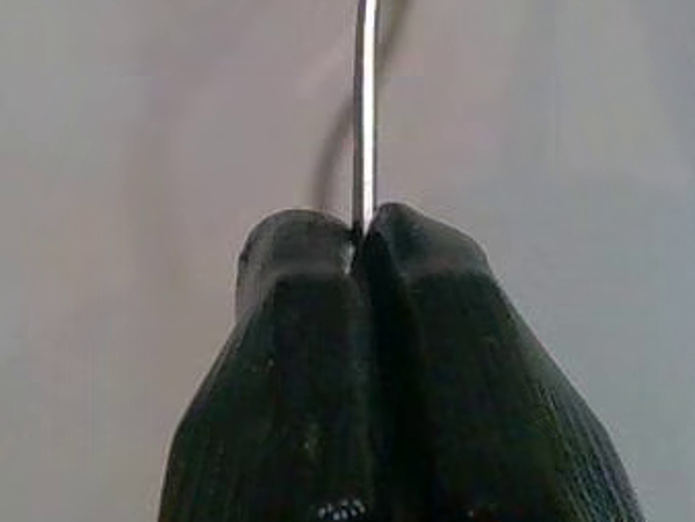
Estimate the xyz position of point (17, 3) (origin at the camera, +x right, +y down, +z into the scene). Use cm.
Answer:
(-7.3, -5.7, 17.6)

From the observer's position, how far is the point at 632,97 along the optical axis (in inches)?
4.56

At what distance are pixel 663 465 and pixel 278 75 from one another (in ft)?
0.272

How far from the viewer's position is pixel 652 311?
0.344 feet

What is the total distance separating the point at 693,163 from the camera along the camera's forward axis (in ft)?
0.359

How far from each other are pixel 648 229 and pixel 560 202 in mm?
12

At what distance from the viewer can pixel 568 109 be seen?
0.388ft

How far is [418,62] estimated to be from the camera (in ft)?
0.426

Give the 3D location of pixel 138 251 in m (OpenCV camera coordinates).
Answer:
(-0.034, -0.002, 0.137)

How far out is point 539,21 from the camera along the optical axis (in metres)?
0.125

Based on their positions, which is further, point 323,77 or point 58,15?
point 58,15

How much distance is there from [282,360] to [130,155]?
0.089 meters

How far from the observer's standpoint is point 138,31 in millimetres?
157

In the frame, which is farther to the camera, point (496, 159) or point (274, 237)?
point (496, 159)

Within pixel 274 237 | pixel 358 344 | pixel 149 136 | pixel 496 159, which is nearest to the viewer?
pixel 358 344

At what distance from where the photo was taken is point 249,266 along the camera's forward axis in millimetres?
95

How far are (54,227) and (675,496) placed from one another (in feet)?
0.345

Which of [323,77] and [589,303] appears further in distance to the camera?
[323,77]

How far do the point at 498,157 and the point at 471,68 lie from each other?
1.6 centimetres

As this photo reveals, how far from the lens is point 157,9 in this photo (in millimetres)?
158

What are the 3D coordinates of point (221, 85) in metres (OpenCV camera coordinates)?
(-0.022, -0.031, 0.144)

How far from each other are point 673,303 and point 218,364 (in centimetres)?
6.0

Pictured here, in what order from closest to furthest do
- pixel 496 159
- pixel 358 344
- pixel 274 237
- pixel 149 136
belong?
pixel 358 344, pixel 274 237, pixel 496 159, pixel 149 136
